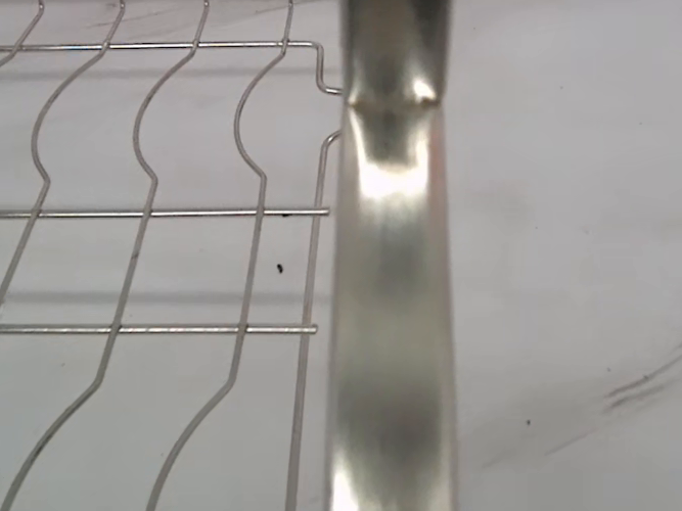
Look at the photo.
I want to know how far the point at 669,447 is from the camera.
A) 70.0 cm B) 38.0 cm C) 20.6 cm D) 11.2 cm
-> C)
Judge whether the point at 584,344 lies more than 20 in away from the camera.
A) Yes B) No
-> B)
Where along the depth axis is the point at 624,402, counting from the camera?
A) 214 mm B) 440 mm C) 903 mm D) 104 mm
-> A)
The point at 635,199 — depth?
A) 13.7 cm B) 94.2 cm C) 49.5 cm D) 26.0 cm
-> D)
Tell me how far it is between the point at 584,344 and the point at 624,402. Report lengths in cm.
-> 2.1 cm
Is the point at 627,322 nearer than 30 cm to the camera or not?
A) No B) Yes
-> B)
